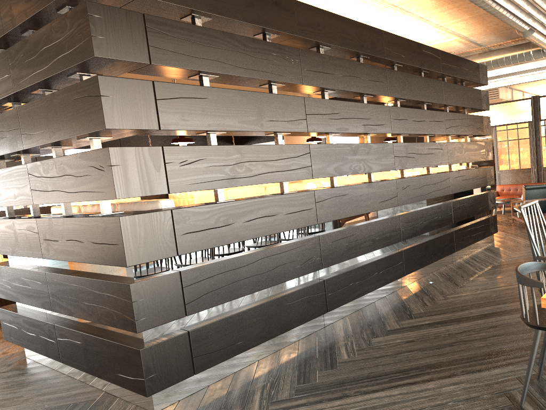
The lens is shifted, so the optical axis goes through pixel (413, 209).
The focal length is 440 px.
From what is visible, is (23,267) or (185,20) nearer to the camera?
(185,20)

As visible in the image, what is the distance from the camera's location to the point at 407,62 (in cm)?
496

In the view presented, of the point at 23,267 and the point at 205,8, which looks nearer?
the point at 205,8

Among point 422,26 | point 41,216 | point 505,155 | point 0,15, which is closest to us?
point 0,15

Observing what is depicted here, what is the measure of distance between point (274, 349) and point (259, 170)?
1.38m

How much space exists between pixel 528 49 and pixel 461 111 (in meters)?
1.35

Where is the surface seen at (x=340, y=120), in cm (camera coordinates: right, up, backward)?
(-67, 81, -401)

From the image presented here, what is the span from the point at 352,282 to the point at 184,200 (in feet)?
18.1

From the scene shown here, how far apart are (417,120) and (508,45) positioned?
299cm

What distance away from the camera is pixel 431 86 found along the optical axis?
17.7 ft

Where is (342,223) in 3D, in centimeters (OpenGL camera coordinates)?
(-66, -13, -409)

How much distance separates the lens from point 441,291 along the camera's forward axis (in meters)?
4.63

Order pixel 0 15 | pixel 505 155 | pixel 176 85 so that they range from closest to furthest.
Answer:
pixel 176 85
pixel 0 15
pixel 505 155

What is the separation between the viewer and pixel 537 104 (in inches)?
434

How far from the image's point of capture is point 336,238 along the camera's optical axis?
3944 millimetres

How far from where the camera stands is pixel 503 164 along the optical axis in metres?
12.8

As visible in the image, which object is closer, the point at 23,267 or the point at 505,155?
the point at 23,267

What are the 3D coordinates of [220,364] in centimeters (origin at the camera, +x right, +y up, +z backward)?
(-132, -106, -303)

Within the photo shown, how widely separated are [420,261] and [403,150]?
50.9 inches

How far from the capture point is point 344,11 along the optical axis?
4954 mm

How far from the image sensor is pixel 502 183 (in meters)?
12.9

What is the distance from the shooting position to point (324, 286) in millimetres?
3808

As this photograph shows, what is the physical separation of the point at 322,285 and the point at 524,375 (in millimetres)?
1846
